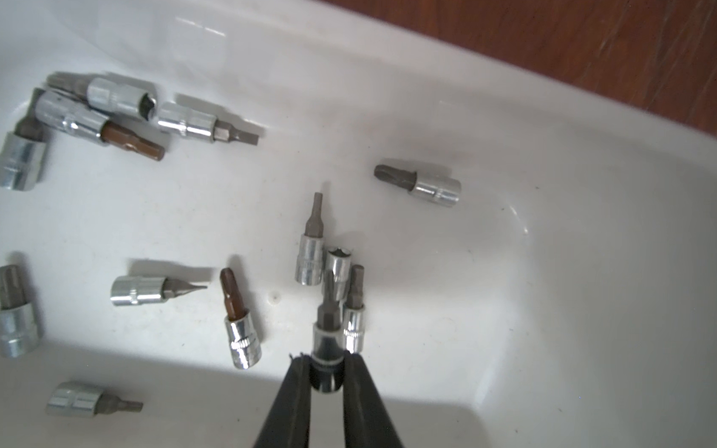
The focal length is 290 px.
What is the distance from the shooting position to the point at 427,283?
0.13m

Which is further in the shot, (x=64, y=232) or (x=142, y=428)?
(x=142, y=428)

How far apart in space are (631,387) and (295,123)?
138 mm

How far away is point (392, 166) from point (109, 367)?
5.68 inches

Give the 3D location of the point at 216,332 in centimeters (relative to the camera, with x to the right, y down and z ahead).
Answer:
(-6.2, 4.4, 12.1)

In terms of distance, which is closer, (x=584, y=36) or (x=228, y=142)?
(x=228, y=142)

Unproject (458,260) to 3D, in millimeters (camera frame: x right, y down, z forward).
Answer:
(44, 15, 134)

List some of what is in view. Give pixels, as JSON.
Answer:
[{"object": "storage box", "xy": [508, 136]}]

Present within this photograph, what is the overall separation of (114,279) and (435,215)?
0.442 ft

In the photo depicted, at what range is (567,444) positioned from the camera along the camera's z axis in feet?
0.39

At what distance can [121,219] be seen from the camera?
10.2 cm

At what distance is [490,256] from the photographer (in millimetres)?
136

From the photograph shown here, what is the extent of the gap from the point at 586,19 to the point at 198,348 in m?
0.20

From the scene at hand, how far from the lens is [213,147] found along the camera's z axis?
0.338ft

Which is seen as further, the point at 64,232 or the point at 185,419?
the point at 185,419

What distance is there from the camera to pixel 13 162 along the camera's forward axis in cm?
8.7

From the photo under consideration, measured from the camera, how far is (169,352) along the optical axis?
0.12 m

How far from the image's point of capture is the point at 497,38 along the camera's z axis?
0.12 metres
